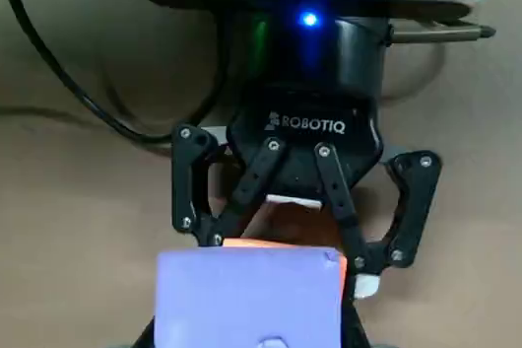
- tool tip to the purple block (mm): 38
